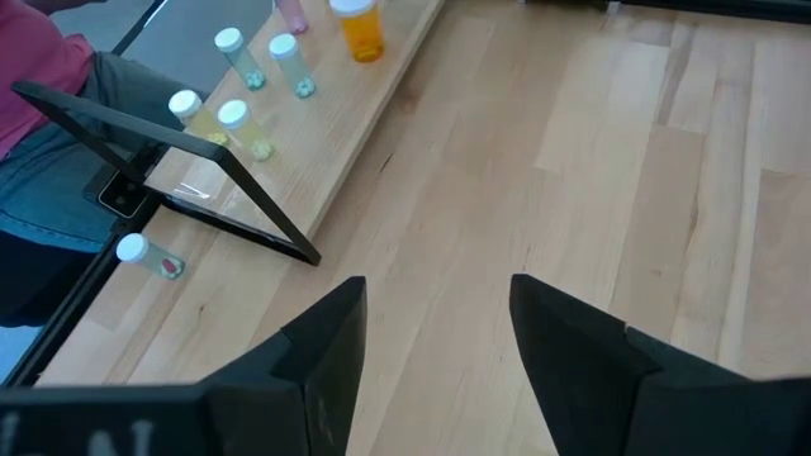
(1) To get the white cap near (229, 39) out of the picture by the shortest sideways route, do I slide it right or left?
Solution: left
(2) From the camera's view, to catch the white cap near (229, 39) before it topples sideways into the orange bottle near (361, 46), put the support on its left or right side?
Solution: right
